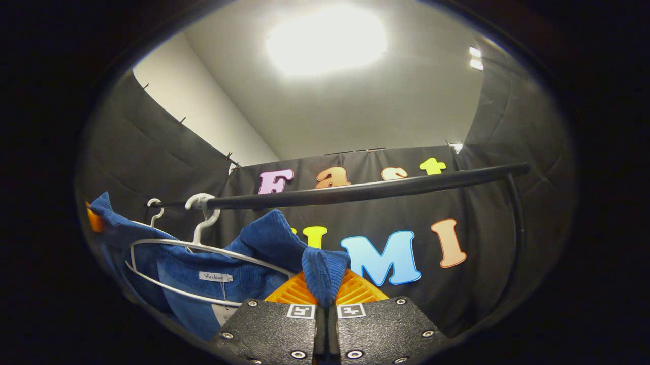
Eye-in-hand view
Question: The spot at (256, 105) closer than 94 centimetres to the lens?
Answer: No

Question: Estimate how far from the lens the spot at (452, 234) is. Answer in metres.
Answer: Approximately 0.593 metres

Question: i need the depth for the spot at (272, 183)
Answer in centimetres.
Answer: Approximately 112.0 centimetres

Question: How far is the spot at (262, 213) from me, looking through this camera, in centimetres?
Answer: Approximately 97.5 centimetres

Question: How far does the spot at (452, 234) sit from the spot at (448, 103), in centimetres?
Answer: Approximately 234.0 centimetres

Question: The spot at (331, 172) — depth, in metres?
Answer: Approximately 1.091 metres

